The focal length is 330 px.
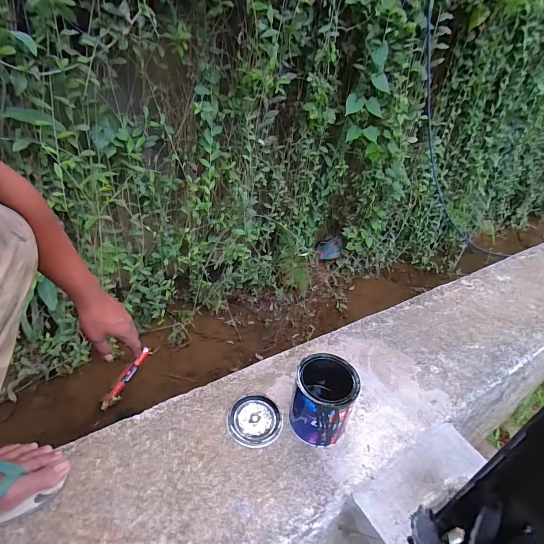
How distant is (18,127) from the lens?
0.969 metres

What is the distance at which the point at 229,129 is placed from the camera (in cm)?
138.3

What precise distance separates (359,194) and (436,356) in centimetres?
143.3

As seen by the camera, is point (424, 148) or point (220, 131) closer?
point (220, 131)

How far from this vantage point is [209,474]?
1.746ft

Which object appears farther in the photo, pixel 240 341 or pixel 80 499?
pixel 240 341

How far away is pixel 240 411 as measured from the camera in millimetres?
626

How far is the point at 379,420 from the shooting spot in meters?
0.643

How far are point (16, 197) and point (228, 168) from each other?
1.085 m

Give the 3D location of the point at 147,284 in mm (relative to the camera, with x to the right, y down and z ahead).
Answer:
(-549, 54, 1443)

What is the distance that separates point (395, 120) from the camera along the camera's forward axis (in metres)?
1.614

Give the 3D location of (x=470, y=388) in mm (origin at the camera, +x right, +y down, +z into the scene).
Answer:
(441, 257, 726)

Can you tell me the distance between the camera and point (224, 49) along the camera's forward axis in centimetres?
126.9

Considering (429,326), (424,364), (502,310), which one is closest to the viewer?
(424,364)

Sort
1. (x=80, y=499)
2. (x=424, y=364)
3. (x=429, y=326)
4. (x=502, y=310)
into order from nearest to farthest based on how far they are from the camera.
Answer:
(x=80, y=499) → (x=424, y=364) → (x=429, y=326) → (x=502, y=310)

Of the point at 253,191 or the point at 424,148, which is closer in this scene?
the point at 253,191

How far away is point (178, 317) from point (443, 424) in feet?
4.392

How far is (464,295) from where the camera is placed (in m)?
1.029

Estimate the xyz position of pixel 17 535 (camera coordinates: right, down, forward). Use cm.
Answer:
(-34.9, 36.0, 44.7)

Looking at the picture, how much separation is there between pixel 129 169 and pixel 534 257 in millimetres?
1586

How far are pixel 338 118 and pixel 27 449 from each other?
5.626ft

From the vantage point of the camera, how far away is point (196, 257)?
5.200 ft

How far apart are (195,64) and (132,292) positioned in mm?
968
